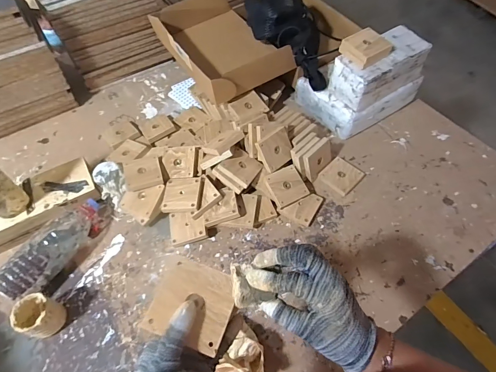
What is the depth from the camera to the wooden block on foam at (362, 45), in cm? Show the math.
Edge pixels: (346, 58), (383, 37)
Actual span across the line of sight: about 10.3 cm
Apparent span = sqrt((383 - 346)^2 + (58 - 37)^2) = 43 px
Focal length: about 320 px
Distance from the camera = focal length * actual span / apparent span = 320 * 10.3 / 43 = 76.7 cm
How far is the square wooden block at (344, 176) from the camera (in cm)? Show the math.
Edge pixels: (326, 166), (356, 186)
Actual span across the line of sight: about 9.1 cm
Apparent span = sqrt((356 - 326)^2 + (186 - 166)^2) = 36 px
Distance from the camera = focal length * actual span / apparent span = 320 * 9.1 / 36 = 80.9 cm
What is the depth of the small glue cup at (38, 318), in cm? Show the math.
Edge pixels: (9, 315), (67, 315)
Actual span across the line of sight: about 10.8 cm
Apparent span = 67 - 9 = 58 px
Distance from the camera = focal length * actual span / apparent span = 320 * 10.8 / 58 = 59.6 cm
